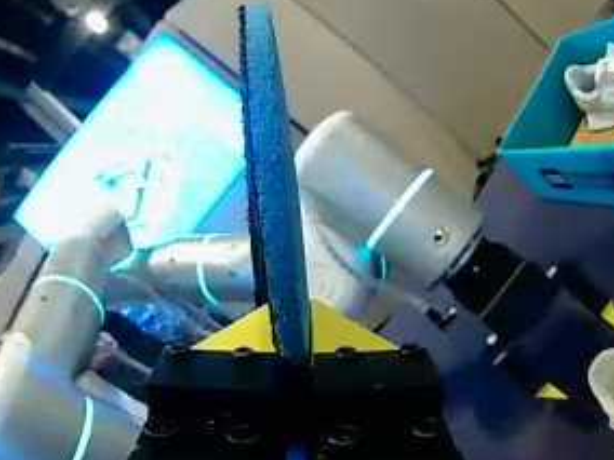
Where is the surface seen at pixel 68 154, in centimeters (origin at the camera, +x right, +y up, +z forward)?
(-98.0, 27.4, 167.0)

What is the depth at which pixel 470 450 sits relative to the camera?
0.58m

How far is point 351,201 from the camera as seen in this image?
1.403 ft

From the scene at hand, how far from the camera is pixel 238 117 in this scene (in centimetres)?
182.9

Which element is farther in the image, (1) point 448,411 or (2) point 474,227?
(1) point 448,411

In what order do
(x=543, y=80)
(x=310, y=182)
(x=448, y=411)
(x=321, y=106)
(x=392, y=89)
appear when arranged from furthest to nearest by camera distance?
(x=392, y=89) > (x=321, y=106) > (x=543, y=80) > (x=448, y=411) > (x=310, y=182)

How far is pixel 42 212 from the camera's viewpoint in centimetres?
166.6

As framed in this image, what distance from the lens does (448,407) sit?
0.68 m

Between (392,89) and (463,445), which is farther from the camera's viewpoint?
(392,89)

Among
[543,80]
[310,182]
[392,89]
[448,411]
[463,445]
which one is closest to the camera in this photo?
[310,182]

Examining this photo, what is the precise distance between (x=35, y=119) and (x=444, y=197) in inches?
251.95

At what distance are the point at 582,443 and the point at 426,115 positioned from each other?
7.140ft

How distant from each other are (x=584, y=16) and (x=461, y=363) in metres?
2.56

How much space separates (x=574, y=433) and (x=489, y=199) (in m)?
0.61

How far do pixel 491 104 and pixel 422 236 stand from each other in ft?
7.60

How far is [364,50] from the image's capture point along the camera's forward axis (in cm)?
226.1

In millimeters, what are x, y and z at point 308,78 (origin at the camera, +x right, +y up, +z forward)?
(7, 705, 2048)

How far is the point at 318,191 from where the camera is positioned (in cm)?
43.9

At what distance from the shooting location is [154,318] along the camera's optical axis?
2.16 meters

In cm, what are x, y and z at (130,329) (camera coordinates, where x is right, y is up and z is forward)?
(-86.9, -53.0, 214.6)

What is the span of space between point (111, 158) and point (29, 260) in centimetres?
95.9

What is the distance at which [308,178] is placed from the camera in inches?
17.35

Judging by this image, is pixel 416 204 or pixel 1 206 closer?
pixel 416 204
